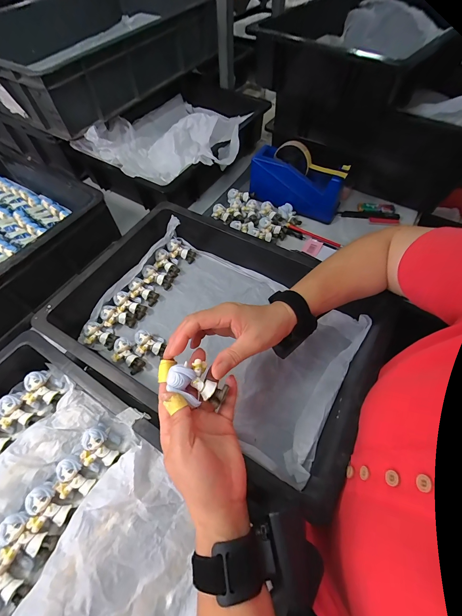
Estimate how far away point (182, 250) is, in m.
0.526
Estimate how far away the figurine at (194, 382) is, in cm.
27.7
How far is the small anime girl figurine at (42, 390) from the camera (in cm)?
37.5
